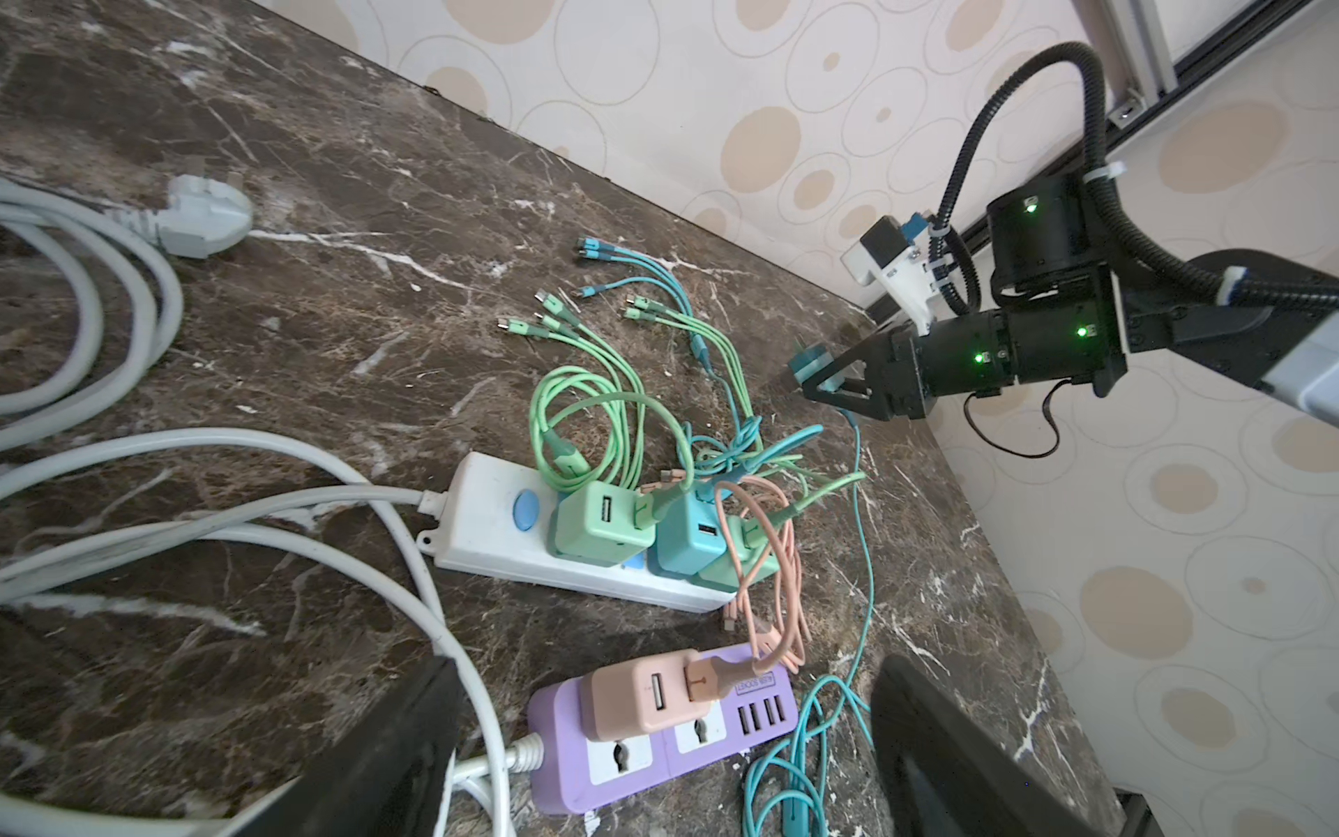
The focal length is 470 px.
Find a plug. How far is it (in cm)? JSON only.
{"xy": [634, 695], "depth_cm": 18.8}
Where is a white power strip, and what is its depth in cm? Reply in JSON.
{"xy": [481, 542], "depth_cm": 22.6}
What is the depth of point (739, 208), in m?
0.654
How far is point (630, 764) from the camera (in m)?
0.218
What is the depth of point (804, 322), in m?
0.655
